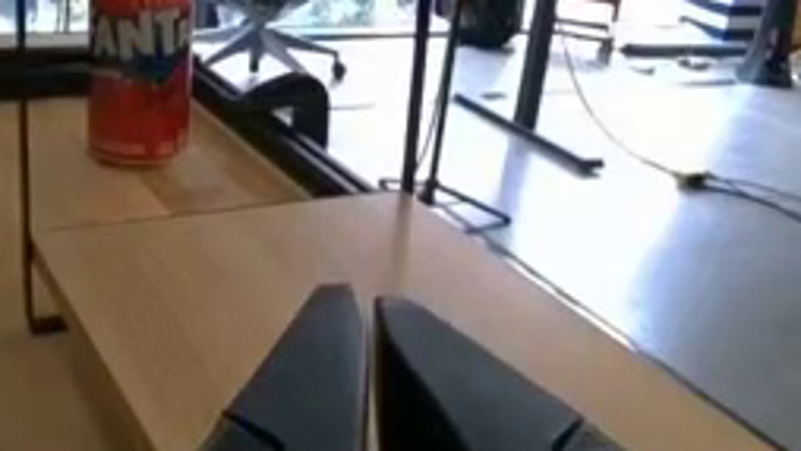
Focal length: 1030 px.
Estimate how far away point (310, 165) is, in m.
0.667
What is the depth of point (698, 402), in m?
0.371
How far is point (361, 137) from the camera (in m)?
3.408
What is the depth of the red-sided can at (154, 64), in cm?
63.7
